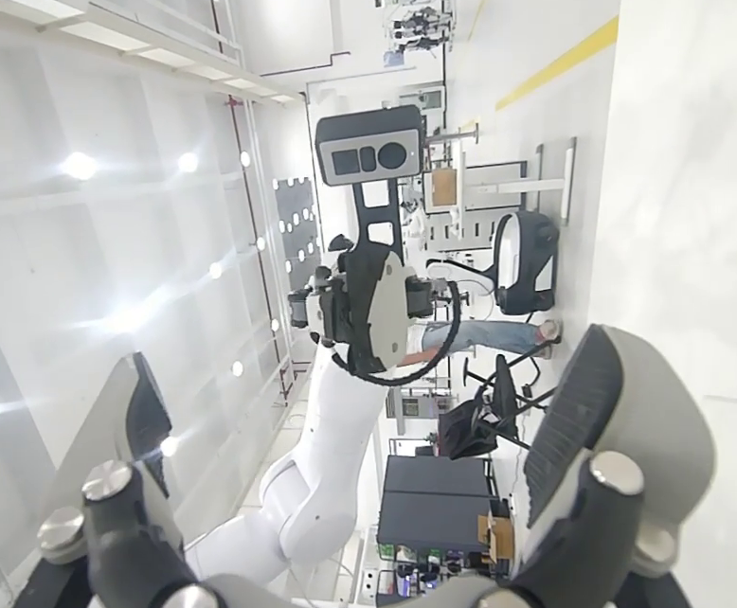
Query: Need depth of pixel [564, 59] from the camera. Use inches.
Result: 103.0 inches
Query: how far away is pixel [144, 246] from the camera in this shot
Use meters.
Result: 4.884 meters
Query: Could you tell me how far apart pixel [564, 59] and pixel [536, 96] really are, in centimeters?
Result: 60.0 centimeters
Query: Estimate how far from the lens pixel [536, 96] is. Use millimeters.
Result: 3207 millimeters
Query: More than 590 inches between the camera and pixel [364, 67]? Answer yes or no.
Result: no
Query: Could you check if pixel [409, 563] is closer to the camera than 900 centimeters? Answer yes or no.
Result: yes
